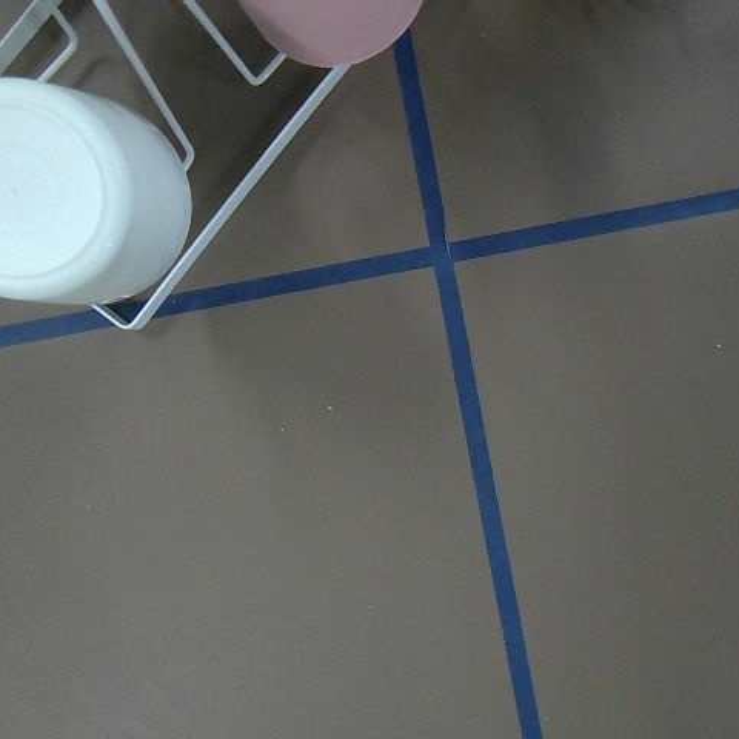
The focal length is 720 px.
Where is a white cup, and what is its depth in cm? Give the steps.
Location: (42, 190)
Edges: (33, 300), (57, 84)
Apparent size = √((57 − 33)² + (300 − 84)²) = 217 px
Actual size ≈ 5.7 cm
Distance from the camera = focal length × actual size ÷ apparent size = 720 × 5.7 ÷ 217 = 18.9 cm
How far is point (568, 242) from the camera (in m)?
0.348
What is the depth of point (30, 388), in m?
0.344
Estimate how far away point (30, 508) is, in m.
0.346
